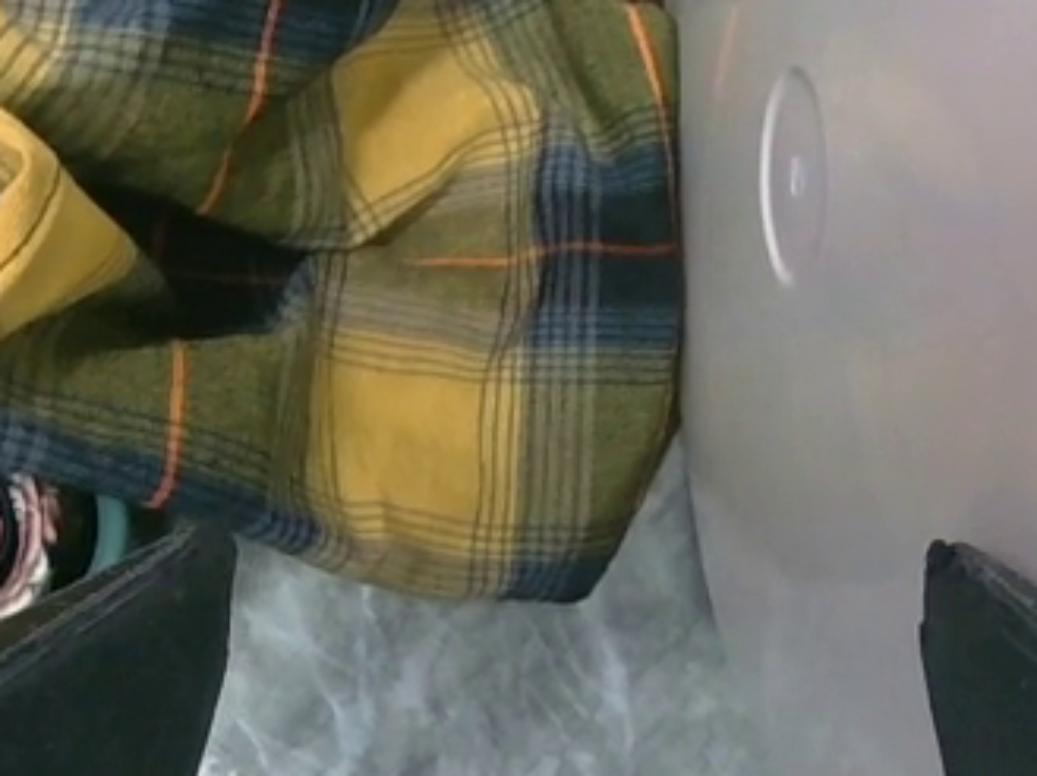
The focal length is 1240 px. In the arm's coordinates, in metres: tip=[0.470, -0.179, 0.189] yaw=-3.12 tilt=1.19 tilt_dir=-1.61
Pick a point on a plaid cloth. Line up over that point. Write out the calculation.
Plaid cloth: pixel (146, 48)
Spot straight below the gripper: (491, 691)
Error right in the picture ≈ -0.073 m
Error up in the picture ≈ 0.099 m
Picture right, in the arm's axes = (cos(yaw), sin(yaw)) = (cos(-3.12), sin(-3.12)) = (-1.000, -0.022)
Picture up, in the arm's axes = (-sin(yaw), cos(yaw)) = (0.022, -1.000)
Move = error right × picture right + error up × picture up = -0.073 × (-1.000, -0.022) + 0.099 × (0.022, -1.000) = (0.075, -0.097) m
Target = tip + move = (0.470, -0.179) + (0.075, -0.097) = (0.545, -0.276) m
Length of the move = √(0.075² + (-0.097)²) = 0.123 m
Lined up already (within 0.02 m)? 0.123 ≥ 0.02, so no
